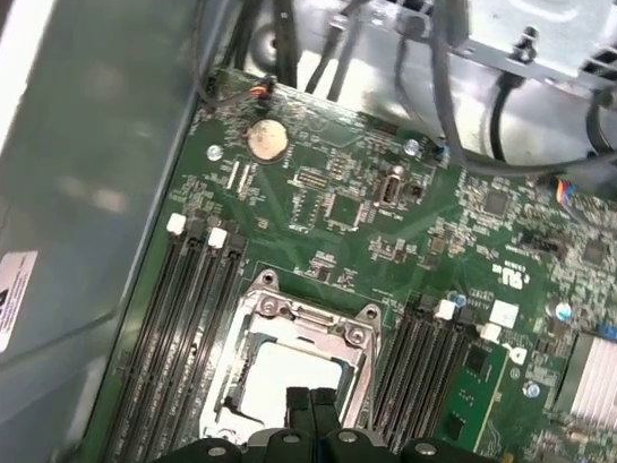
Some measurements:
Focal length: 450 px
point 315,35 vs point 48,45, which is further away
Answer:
Point 315,35
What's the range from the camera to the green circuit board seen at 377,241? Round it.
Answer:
0.23 metres
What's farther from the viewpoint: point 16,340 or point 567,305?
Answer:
Point 567,305
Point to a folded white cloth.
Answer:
No folded white cloth visible
